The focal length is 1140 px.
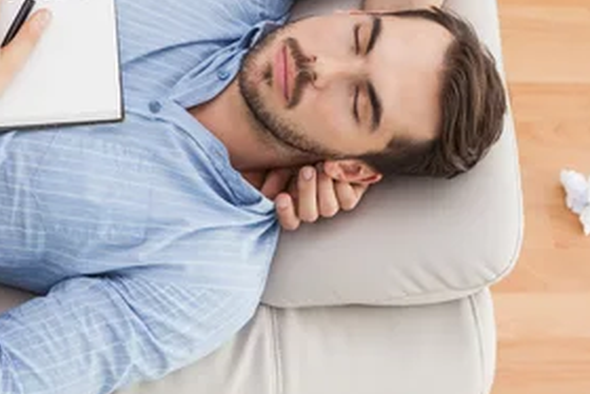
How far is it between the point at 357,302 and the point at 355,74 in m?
0.31

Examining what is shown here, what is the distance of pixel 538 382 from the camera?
210cm

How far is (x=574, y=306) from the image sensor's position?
2.17 m

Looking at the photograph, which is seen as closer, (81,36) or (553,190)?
(81,36)

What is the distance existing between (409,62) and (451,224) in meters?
0.23

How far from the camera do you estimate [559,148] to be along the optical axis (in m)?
2.30

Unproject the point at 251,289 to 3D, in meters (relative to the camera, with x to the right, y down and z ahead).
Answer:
(-0.06, 0.12, 1.53)

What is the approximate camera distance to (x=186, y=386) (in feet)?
5.07

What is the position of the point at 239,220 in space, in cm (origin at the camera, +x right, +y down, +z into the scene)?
(-8, 3, 155)

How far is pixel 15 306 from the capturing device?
1.58m

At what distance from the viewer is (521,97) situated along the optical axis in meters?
2.33

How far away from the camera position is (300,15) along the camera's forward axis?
5.84 feet

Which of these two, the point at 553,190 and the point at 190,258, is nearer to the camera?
the point at 190,258

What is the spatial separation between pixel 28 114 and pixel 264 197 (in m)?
0.35

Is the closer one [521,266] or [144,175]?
[144,175]

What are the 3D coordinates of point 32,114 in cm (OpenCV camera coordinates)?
(-34, -11, 147)

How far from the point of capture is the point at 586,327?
215 cm

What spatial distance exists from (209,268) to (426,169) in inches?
12.9

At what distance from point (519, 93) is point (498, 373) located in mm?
589

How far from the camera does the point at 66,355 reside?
143 centimetres

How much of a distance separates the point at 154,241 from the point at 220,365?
0.20 meters
